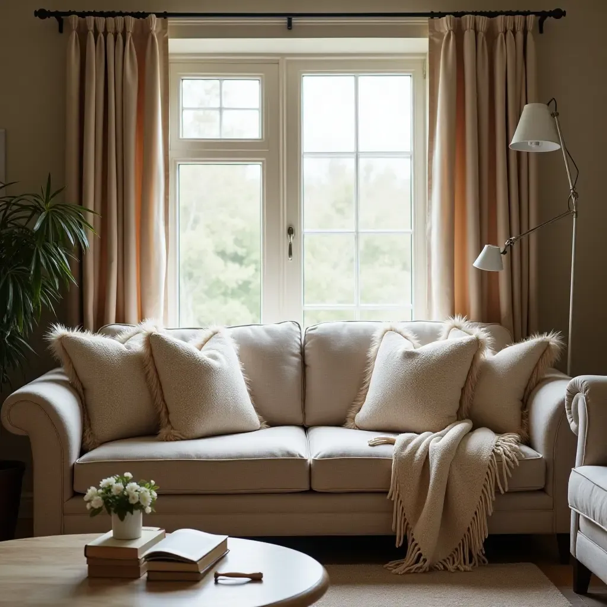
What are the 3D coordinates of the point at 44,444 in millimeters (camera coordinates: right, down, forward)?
(-957, 523, 2619)

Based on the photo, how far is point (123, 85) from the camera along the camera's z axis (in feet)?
11.7

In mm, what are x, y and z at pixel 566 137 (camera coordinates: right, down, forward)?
(1363, -862, 3670)

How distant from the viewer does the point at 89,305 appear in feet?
11.5

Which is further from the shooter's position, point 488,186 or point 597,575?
point 488,186

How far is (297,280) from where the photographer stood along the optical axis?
3832mm

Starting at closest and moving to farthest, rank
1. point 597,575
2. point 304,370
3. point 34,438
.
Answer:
1. point 597,575
2. point 34,438
3. point 304,370

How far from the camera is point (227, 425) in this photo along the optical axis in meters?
2.96

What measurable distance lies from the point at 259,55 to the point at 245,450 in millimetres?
2207

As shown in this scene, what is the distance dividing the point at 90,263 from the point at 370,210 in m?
1.50

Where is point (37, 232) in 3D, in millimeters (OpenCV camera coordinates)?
(-1129, -301, 3008)

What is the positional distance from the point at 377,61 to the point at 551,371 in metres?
1.91

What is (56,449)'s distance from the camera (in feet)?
8.61

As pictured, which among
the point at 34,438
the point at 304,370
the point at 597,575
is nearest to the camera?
the point at 597,575

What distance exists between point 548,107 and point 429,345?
1.37m

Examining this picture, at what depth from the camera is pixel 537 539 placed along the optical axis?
9.98 feet

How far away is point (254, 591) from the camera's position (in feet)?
5.27

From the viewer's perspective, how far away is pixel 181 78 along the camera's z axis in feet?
12.6

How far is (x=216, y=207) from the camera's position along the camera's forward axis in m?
3.84

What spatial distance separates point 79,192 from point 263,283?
41.4 inches

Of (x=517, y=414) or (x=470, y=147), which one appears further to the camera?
(x=470, y=147)

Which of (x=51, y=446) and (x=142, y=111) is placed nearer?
(x=51, y=446)

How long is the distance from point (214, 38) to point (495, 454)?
2.46 m
